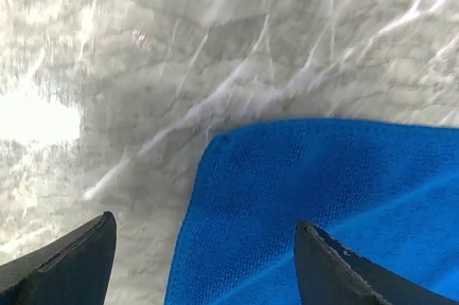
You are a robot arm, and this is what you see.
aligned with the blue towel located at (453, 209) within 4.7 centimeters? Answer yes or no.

No.

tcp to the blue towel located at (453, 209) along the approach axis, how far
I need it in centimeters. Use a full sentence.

In the gripper's forward direction, the gap from the tips to the blue towel located at (453, 209) measures 2.8 centimeters.

